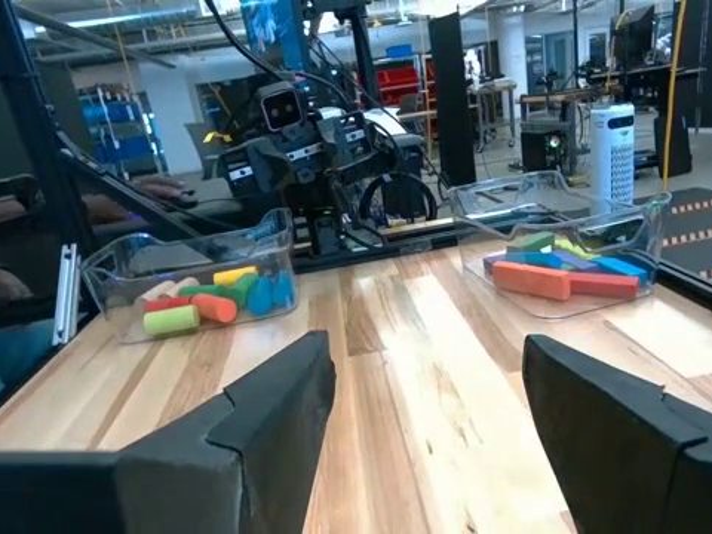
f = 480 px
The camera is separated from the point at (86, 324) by 71.4cm.
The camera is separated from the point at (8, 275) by 79.2cm.
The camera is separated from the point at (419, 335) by 50.9cm.
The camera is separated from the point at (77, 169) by 69.2cm.
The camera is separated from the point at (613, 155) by 197.5cm.
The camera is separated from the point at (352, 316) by 58.4cm.
